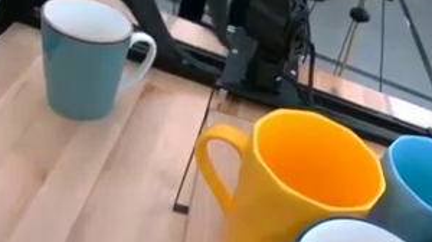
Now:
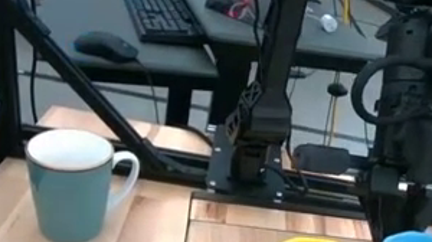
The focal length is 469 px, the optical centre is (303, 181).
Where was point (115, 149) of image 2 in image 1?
[134, 29]
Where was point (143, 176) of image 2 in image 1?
[156, 65]
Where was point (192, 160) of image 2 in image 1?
[208, 58]
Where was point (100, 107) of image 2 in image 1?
out of view
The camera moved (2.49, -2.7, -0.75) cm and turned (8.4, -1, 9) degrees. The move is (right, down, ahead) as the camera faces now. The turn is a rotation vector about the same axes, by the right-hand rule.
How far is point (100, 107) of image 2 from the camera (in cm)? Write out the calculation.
Match in image 1: out of view, so can't triangulate
Estimated depth ≈ 66.4 cm
